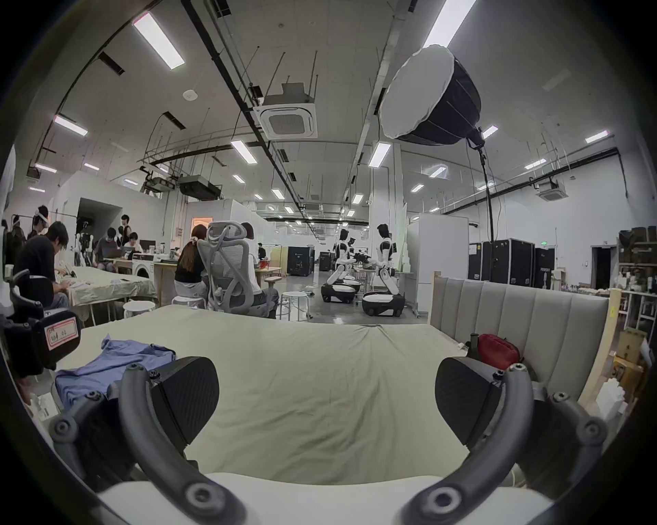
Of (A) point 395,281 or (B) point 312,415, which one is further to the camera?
(A) point 395,281

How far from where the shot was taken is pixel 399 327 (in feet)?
3.873

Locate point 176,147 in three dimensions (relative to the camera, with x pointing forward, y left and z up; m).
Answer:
(5.012, 5.774, 4.355)

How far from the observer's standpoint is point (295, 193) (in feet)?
26.583

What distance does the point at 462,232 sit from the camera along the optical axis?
2875 millimetres

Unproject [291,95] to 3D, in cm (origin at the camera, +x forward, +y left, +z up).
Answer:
(238.4, 61.1, 275.3)

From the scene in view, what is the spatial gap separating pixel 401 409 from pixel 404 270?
3.344m

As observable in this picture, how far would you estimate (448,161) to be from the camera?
585.9 cm

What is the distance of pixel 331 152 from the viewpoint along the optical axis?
6299mm

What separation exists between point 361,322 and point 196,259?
2.266 meters

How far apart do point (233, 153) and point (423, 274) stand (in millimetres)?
7181

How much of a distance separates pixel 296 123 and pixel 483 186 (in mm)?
7495

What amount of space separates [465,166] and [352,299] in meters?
6.867

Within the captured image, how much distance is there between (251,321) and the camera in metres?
1.156

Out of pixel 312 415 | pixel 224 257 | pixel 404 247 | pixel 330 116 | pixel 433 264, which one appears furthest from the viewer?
pixel 330 116

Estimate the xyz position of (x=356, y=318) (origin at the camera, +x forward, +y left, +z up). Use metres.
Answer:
(2.955, -0.436, -0.867)

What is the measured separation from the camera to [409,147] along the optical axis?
5.598 meters

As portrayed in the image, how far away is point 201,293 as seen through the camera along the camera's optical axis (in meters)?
1.656

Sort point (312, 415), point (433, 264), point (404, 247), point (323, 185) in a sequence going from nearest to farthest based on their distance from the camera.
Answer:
point (312, 415) < point (433, 264) < point (404, 247) < point (323, 185)

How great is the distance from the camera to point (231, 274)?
1.386 metres

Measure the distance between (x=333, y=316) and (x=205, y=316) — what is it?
214.2 cm

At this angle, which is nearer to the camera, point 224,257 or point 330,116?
point 224,257
